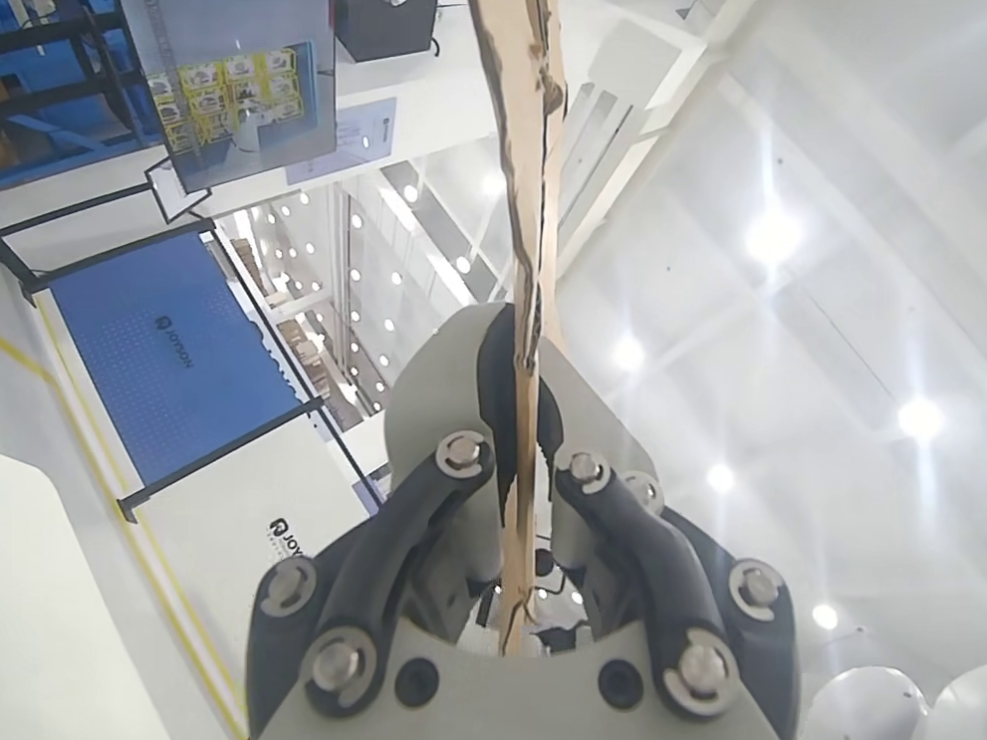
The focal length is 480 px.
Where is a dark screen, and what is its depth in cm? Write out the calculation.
Position in the image: (216, 11)
Edge pixels: (125, 22), (334, 19)
Apparent size = √((334 - 125)² + (22 - 19)²) = 209 px
True size ≈ 76.7 cm
Distance = focal length · true size / apparent size = 480 · 76.7 / 209 = 176.2 cm
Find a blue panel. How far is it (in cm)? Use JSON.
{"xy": [173, 353], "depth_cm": 281.4}
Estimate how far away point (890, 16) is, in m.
3.164
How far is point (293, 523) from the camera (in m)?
2.664
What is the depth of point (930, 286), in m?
3.443
